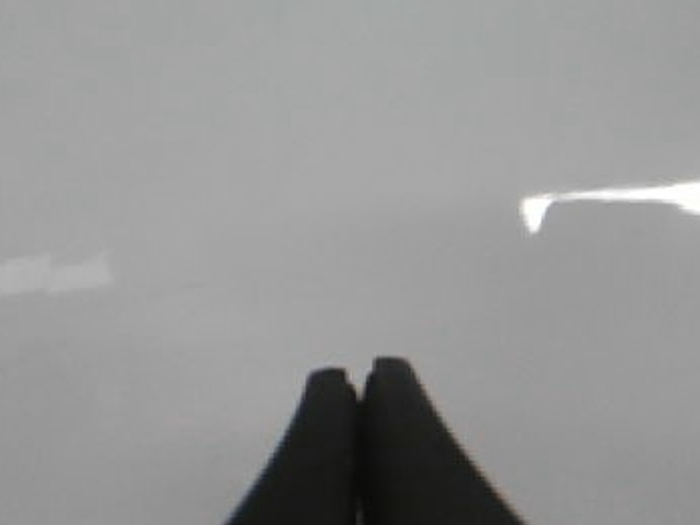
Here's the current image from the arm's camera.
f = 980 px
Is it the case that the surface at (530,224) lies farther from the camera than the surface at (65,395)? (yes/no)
No
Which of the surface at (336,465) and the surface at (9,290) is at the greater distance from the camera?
The surface at (9,290)
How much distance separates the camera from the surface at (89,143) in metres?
0.294 m
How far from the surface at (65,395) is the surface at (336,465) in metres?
0.230 m
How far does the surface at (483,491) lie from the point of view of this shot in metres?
0.087 m
